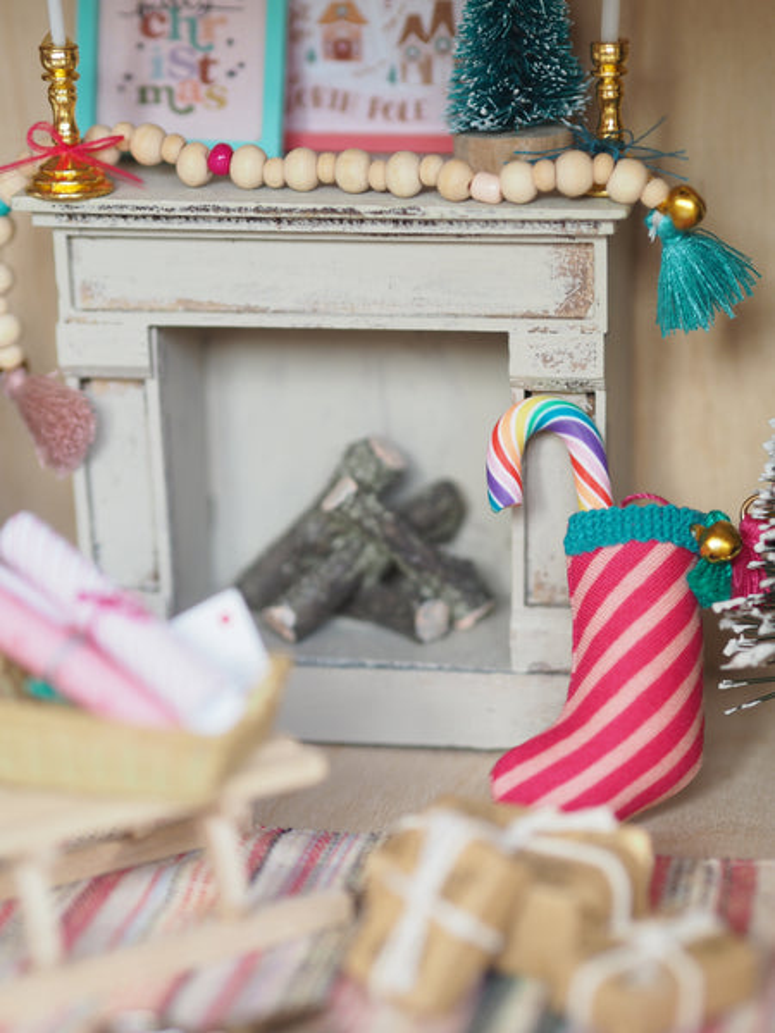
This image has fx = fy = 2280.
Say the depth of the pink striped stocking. 0.375 metres
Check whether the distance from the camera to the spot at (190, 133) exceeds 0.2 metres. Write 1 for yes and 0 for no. 1
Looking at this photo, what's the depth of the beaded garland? 0.387 metres
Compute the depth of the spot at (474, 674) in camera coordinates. 0.409 metres
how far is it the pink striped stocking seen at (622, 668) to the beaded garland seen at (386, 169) 0.093 metres
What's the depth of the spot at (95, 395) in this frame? 0.406 metres
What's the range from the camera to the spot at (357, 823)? 0.385 metres
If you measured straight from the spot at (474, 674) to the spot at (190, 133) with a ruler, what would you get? 0.110 metres
